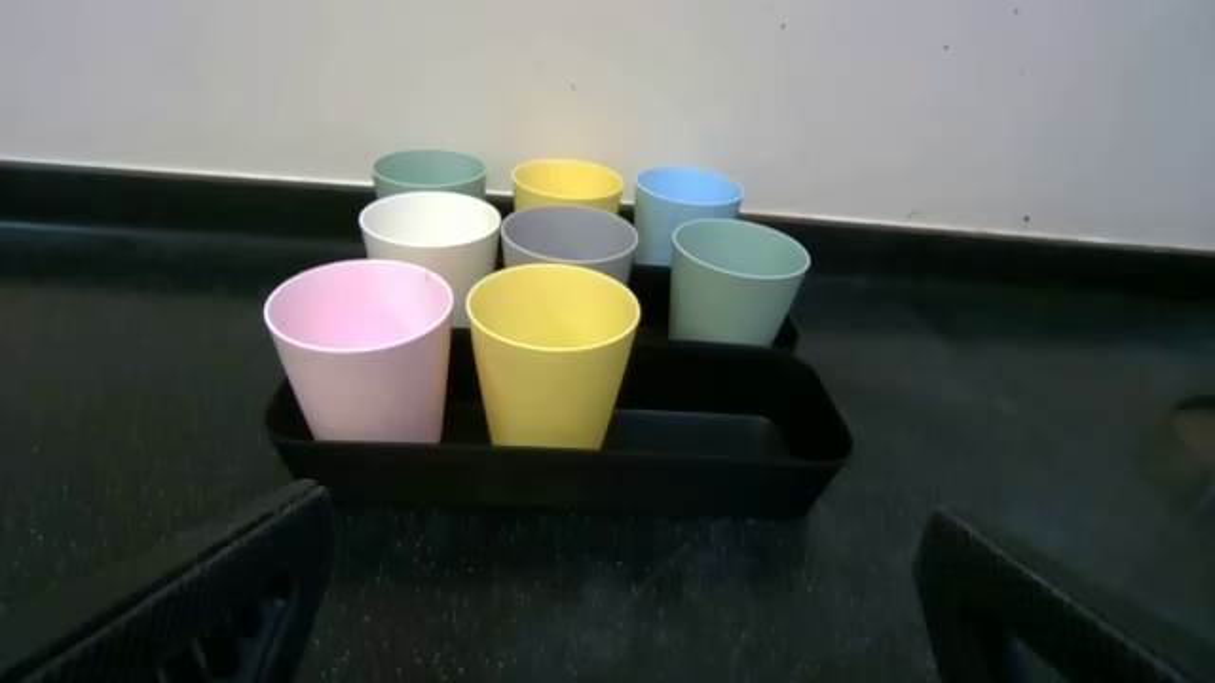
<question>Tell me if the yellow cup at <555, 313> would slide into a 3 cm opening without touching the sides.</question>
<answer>No</answer>
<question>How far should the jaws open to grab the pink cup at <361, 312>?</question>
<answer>6.4 cm</answer>
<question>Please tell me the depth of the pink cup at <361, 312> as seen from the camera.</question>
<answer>27.8 cm</answer>
